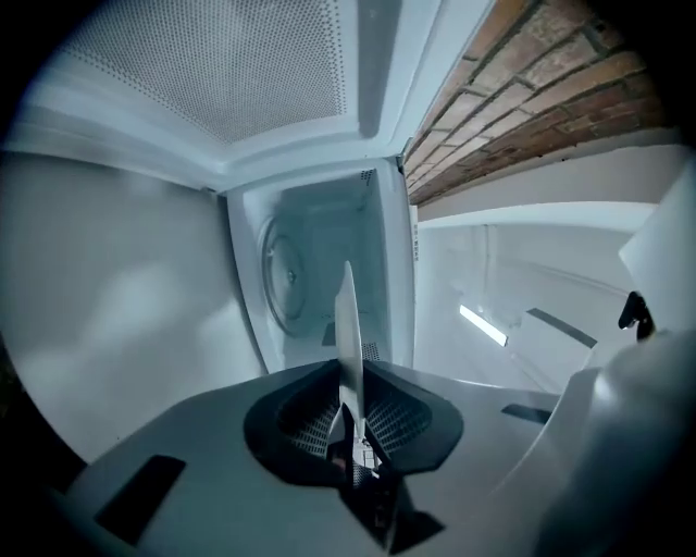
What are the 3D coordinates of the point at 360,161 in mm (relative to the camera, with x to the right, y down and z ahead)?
(15, -148, 179)

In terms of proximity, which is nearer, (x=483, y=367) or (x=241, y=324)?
(x=241, y=324)

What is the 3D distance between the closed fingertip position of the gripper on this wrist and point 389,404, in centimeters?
4.1

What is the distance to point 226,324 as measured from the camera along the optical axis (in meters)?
0.187

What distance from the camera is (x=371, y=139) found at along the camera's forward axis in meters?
0.141

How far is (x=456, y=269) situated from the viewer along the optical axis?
2.497 metres

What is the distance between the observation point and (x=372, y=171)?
0.186 metres

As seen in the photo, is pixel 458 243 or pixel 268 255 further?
pixel 458 243

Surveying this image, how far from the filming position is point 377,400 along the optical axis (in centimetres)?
8.2

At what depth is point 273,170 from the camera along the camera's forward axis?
0.569 ft

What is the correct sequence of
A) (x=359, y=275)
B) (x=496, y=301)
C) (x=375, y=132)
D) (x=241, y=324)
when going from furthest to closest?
(x=496, y=301)
(x=359, y=275)
(x=241, y=324)
(x=375, y=132)

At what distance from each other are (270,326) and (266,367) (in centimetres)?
7.1

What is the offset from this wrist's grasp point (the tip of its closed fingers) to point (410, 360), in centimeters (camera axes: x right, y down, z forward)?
(8.5, 6.8, 11.3)

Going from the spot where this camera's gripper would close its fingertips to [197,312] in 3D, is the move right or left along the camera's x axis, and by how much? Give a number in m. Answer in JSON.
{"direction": "left", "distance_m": 0.177}

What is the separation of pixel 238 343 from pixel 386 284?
226 millimetres

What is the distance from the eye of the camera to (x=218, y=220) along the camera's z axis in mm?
182

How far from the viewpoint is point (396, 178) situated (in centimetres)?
17.6

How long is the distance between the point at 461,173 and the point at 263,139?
2.145 ft

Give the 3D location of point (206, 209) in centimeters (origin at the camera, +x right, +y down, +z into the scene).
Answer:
(-18.1, -8.9, 16.0)

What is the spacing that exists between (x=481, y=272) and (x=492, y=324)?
0.722 metres

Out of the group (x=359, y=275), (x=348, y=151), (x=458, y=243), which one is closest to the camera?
(x=348, y=151)

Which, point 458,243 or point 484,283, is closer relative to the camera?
point 484,283

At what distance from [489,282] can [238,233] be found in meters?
2.535

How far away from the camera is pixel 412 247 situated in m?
0.191

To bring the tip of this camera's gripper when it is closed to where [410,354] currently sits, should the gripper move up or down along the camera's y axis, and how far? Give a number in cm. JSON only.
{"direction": "down", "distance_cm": 5.6}

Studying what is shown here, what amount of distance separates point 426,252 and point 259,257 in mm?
3406

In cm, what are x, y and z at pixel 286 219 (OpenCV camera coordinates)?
(-13.1, -12.8, 32.5)
